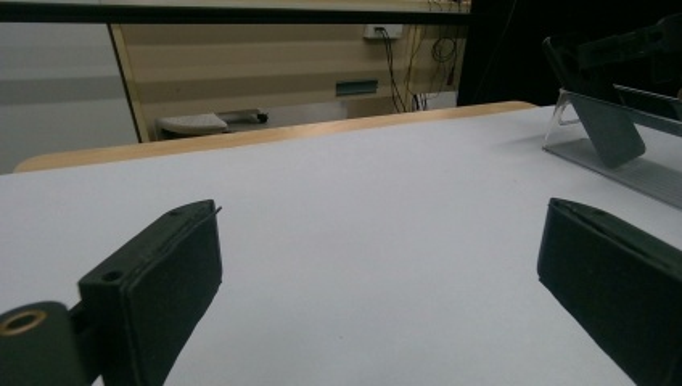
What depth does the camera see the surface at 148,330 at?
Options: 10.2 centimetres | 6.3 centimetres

6.3 centimetres

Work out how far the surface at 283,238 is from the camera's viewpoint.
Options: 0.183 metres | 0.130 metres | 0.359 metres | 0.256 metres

0.256 metres

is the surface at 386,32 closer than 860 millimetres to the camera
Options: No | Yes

No

